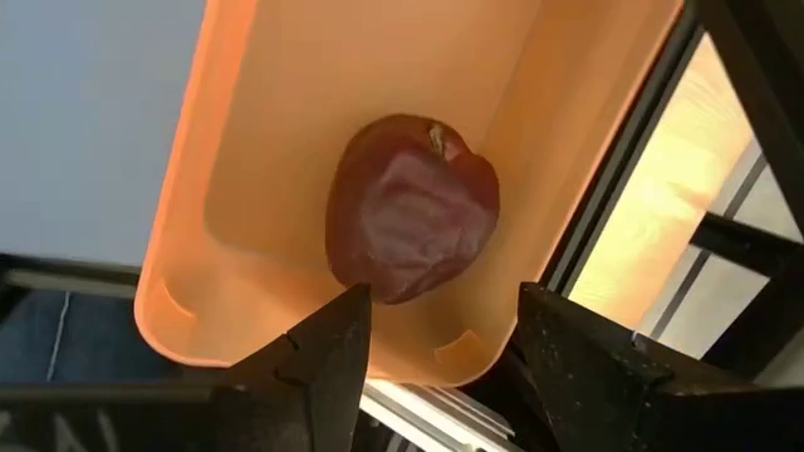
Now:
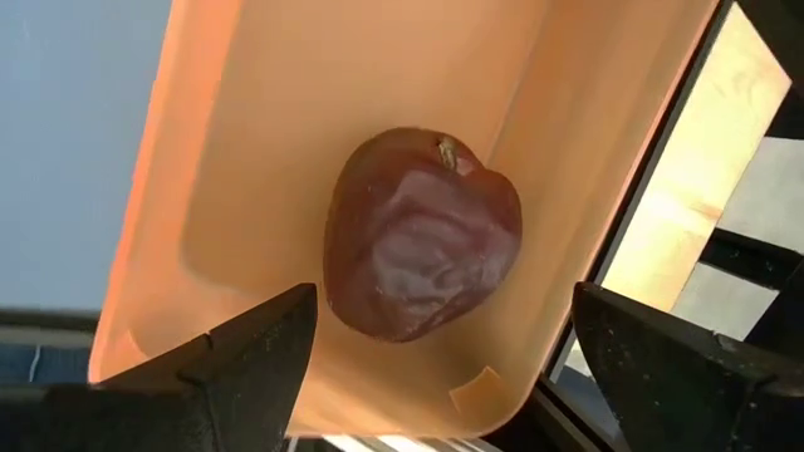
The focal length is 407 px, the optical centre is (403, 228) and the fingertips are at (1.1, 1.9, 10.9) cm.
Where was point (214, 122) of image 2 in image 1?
[233, 107]
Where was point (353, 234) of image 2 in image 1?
[349, 207]
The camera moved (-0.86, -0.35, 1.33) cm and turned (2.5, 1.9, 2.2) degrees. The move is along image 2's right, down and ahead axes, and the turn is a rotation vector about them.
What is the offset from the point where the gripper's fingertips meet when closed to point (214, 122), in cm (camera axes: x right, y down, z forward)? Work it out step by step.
Same point in image 1: (233, 107)
Lens distortion: small
Without the rotation = (233, 107) rotated by (-2.5, -1.9, -2.2) degrees = (215, 131)
Parallax in y = 131 - 122 = 9 px, too small to triangulate
Estimated depth ≈ 12.5 cm
Right of the camera = (x - centre x) · depth / focal length = (214 - 403) · 12.5 / 407 = -5.8 cm
Down from the camera = (y - centre y) · depth / focal length = (122 - 228) · 12.5 / 407 = -3.3 cm
Offset = (right, down, depth) - fingertips = (-5.8, -3.3, 12.5) - (1.1, 1.9, 10.9) = (-6.9, -5.2, 1.6) cm
If I closed now, would that point be between the fingertips? no
